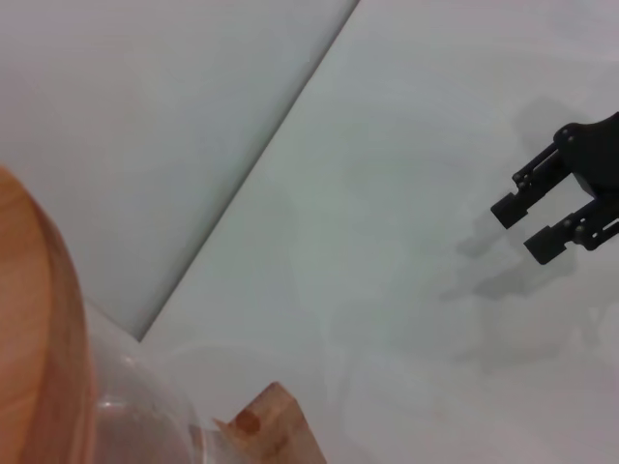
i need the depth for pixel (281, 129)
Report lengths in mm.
573 millimeters
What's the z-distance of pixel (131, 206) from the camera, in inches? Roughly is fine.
17 inches
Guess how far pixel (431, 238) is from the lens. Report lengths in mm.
466 millimeters
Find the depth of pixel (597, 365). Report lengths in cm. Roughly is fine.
38 centimeters
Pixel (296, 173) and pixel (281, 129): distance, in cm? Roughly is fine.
6 centimeters
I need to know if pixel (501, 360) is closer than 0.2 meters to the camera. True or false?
False
